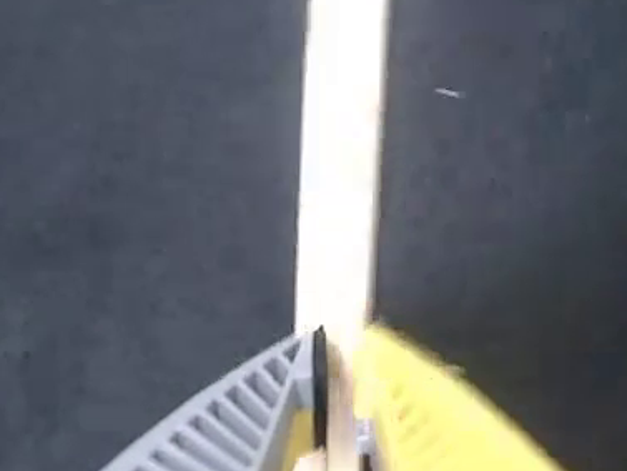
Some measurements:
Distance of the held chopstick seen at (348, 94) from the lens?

~12.9 centimeters

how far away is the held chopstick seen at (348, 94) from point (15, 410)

~8.1 centimeters

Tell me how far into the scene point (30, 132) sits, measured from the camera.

~13.3 centimeters

